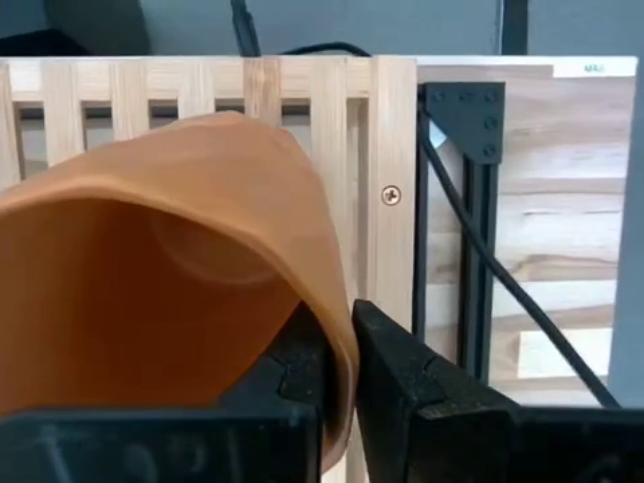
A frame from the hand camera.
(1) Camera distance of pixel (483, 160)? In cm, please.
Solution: 34.6
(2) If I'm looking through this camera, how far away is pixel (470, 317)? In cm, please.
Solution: 36.9
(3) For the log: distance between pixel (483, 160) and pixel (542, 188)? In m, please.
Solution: 0.064
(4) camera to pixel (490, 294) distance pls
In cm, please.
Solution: 36.8
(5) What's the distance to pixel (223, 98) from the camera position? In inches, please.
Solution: 6.9
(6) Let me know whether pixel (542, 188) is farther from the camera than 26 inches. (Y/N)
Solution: N.
